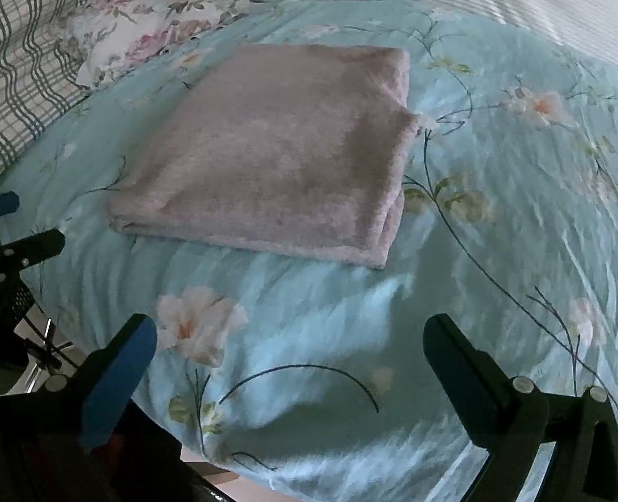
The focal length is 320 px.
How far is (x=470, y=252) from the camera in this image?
0.191 metres

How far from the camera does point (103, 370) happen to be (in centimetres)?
7.2

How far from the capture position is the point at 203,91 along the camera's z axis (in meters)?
0.265

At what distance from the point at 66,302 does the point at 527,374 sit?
0.339 m

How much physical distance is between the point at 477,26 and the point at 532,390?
1.957ft

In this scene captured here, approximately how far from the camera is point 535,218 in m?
0.190

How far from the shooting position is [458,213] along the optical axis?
0.706 feet

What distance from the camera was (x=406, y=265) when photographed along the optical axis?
0.652 feet

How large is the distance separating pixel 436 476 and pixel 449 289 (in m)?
0.108

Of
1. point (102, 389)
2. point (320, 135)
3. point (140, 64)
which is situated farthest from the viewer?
point (140, 64)

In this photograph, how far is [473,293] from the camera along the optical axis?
17.1 cm

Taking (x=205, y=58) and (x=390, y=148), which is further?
(x=205, y=58)

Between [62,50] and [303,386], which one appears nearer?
[303,386]

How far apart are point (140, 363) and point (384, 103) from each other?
22.6 cm

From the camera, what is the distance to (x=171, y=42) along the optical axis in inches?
20.92

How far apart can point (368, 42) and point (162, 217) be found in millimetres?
413

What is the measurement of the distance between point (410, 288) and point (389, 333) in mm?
31

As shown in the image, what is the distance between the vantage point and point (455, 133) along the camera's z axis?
0.279m

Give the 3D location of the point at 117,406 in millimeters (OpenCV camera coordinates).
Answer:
(-55, 48, 74)

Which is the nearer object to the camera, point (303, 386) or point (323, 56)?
point (303, 386)

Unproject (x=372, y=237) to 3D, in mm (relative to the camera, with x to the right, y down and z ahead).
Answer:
(34, -7, 170)

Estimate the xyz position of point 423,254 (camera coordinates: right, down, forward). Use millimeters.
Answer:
(75, 3, 202)

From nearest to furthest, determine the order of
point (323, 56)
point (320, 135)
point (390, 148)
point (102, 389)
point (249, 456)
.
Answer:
point (102, 389) < point (249, 456) < point (390, 148) < point (320, 135) < point (323, 56)
